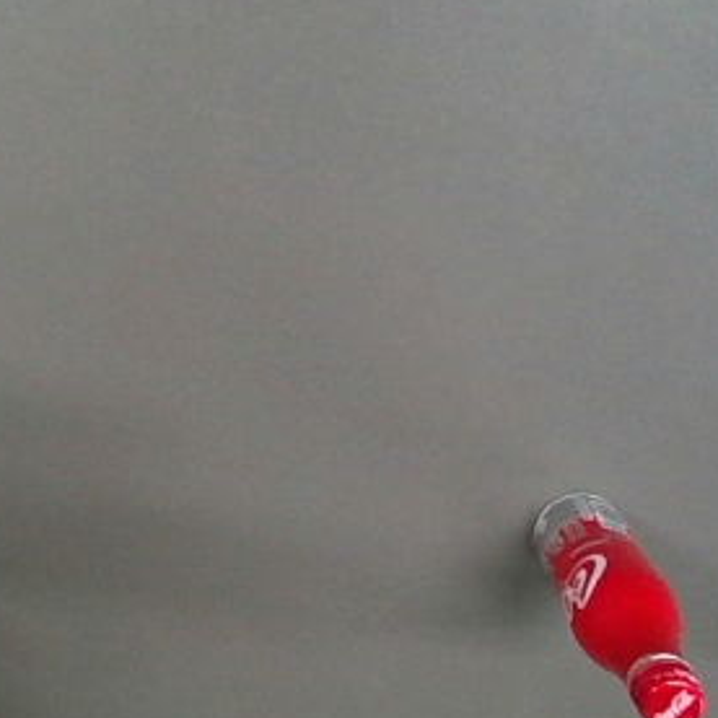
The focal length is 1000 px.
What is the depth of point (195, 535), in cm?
59.5
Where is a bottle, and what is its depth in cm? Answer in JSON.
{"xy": [613, 592], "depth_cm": 46.9}
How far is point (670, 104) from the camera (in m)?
0.512
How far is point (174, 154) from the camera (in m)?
0.532
